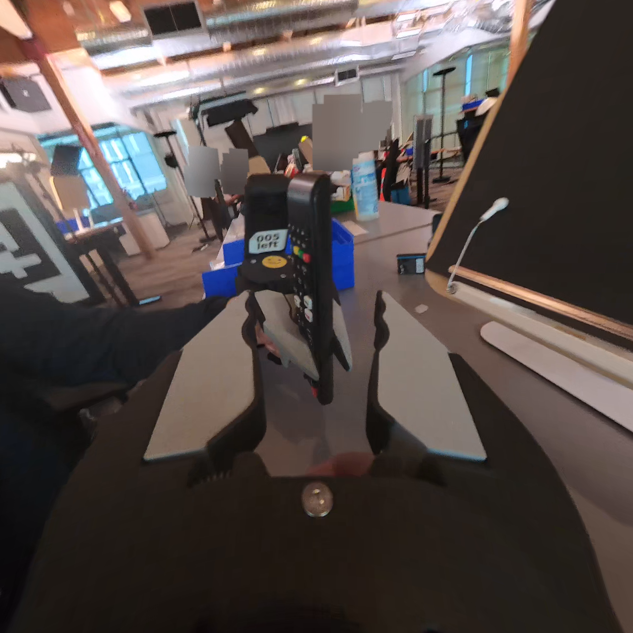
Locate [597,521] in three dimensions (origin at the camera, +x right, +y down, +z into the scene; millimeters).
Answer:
(179, 131, 170)

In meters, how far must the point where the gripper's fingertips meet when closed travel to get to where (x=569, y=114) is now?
0.264

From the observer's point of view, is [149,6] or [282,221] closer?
[282,221]

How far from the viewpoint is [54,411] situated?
1.177ft

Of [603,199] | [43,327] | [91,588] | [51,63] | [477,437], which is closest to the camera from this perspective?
[91,588]

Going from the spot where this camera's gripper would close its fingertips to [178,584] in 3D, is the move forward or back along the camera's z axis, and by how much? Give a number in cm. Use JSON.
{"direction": "back", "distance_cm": 11.3}

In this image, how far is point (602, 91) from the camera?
0.661 ft

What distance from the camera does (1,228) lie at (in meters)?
0.554

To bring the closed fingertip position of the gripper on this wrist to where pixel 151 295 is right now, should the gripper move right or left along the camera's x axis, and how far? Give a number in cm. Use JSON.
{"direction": "left", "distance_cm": 200.0}

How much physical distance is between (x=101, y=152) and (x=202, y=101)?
4.139 m

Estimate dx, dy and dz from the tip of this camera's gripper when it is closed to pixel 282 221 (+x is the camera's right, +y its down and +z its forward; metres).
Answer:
(-0.033, -0.078, 0.106)

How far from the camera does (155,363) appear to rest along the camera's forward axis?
376 millimetres

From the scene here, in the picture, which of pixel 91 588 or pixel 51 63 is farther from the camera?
pixel 51 63

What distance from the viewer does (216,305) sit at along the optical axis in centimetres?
37.2

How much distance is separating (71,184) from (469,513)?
2.800m

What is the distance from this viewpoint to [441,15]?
4877 millimetres

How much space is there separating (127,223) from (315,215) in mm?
5781

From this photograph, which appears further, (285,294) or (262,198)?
(285,294)

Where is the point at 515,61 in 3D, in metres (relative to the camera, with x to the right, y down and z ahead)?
(3.461, -4.429, 4.612)

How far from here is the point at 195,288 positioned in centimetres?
308.5

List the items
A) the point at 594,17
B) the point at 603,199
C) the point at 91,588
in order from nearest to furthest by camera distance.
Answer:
1. the point at 91,588
2. the point at 603,199
3. the point at 594,17

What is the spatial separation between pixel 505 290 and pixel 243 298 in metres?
0.232

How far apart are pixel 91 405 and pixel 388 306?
0.591 meters

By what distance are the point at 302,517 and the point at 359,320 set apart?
1.263 ft

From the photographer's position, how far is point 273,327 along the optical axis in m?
0.210

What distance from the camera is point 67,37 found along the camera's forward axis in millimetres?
3445

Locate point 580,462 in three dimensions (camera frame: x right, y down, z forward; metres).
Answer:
(0.198, 0.110, 0.199)
